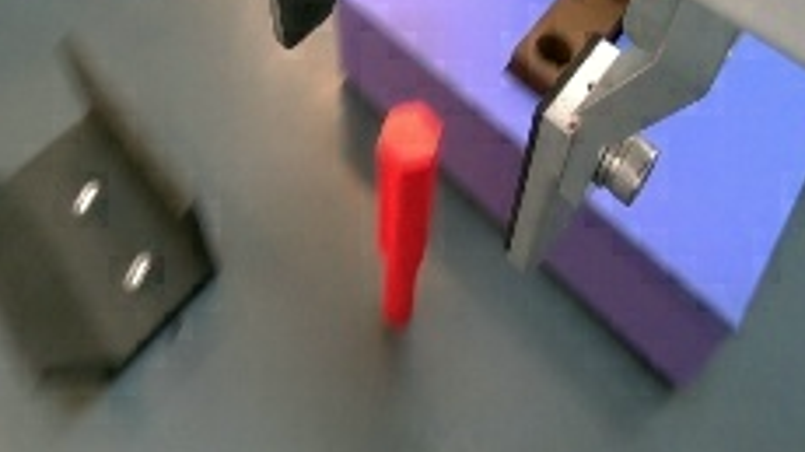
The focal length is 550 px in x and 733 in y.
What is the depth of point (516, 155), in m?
0.260
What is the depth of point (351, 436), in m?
0.248
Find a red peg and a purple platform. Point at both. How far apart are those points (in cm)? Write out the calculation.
Red peg: at (411, 131), depth: about 19.4 cm
Purple platform: at (435, 15), depth: about 29.0 cm
Offset across the image: about 6.2 cm
Depth offset = 29.0 - 19.4 = 9.6 cm
Straight-line distance = sqrt(offset across the image^2 + depth offset^2) = sqrt(6.2^2 + 9.6^2) = 11.4 cm
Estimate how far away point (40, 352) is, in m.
0.229
